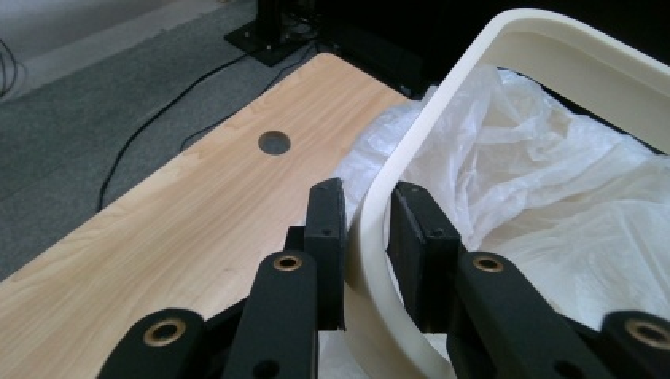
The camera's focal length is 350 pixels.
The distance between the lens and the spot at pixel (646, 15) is 35 inches.
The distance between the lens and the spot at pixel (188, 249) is 17 inches.
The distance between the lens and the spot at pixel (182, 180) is 19 inches.
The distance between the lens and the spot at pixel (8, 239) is 40 inches.
